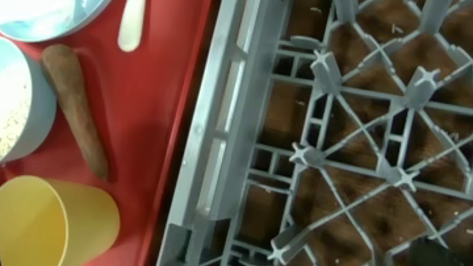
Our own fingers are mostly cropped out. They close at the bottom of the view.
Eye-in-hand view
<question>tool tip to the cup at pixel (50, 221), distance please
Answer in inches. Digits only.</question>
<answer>11.4</answer>
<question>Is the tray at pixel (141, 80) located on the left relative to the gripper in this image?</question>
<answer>yes</answer>
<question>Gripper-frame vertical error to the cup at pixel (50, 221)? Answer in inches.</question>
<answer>down: 6.4</answer>
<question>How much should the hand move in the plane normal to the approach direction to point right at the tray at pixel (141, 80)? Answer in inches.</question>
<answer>left: 2.1, down: 2.6</answer>
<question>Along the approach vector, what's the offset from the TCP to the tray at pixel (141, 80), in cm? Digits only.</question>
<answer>27.0</answer>
